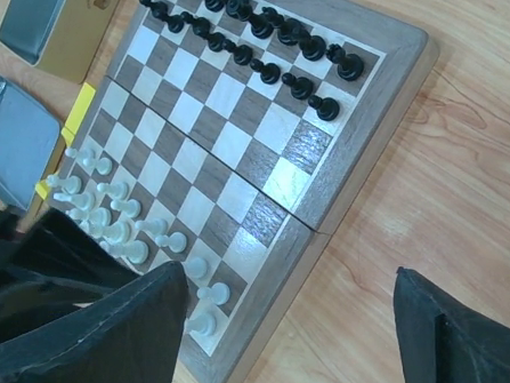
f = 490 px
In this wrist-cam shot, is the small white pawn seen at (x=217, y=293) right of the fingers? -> No.
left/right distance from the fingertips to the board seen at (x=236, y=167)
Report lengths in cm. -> 4.8 centimeters to the left.
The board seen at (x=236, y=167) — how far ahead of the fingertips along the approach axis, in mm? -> 180 millimeters.
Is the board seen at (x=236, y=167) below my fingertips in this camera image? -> No.
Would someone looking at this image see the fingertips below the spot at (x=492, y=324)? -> No.
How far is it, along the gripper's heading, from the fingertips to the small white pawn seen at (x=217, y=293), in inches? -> 4.0 inches.
